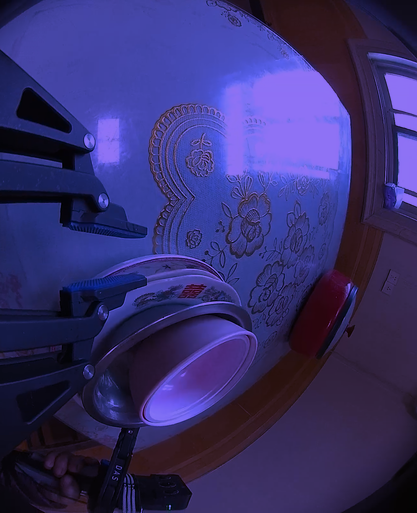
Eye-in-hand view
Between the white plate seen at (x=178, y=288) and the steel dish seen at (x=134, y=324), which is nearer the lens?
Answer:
The steel dish
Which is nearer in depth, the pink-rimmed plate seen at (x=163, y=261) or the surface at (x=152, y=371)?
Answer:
The surface at (x=152, y=371)
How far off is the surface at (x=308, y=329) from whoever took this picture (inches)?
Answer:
About 19.7 inches
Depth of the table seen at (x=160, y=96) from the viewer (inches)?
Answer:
About 5.1 inches
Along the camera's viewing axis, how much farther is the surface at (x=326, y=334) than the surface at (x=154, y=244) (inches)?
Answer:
About 10.9 inches
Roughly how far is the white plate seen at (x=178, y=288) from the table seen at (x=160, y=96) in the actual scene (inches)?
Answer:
About 6.5 inches
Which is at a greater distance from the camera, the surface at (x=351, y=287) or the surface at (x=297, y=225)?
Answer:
The surface at (x=351, y=287)
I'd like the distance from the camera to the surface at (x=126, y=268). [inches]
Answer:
About 5.3 inches
